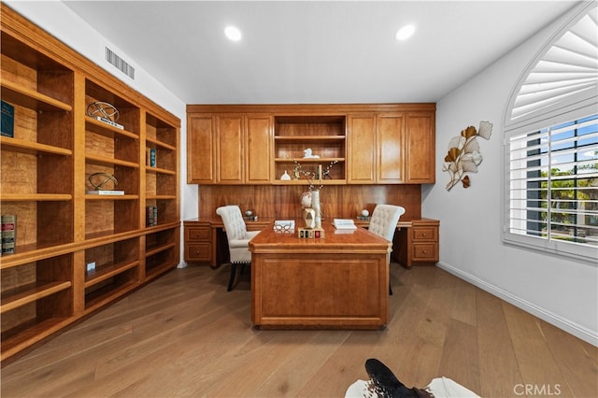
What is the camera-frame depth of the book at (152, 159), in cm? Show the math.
Edge pixels: (152, 148), (152, 167)
Real size across the view: about 26.4 cm
Size in pixels = 167 - 148 = 19 px
Focal length: about 210 px
Distance = focal length * real size / size in pixels = 210 * 26.4 / 19 = 291.8 cm
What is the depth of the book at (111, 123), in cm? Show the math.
Edge pixels: (95, 117), (124, 128)
Real size across the view: about 31.8 cm
Size in pixels = sqrt((124 - 95)^2 + (128 - 117)^2) = 31 px
Distance = focal length * real size / size in pixels = 210 * 31.8 / 31 = 215.4 cm
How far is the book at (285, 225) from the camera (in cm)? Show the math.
Edge pixels: (273, 225), (295, 225)
Real size across the view: about 25.2 cm
Size in pixels = 295 - 273 = 22 px
Distance = focal length * real size / size in pixels = 210 * 25.2 / 22 = 240.5 cm
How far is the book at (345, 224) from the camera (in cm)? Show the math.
Edge pixels: (332, 224), (355, 224)
Real size across the view: about 26.6 cm
Size in pixels = 355 - 332 = 23 px
Distance = focal length * real size / size in pixels = 210 * 26.6 / 23 = 242.9 cm
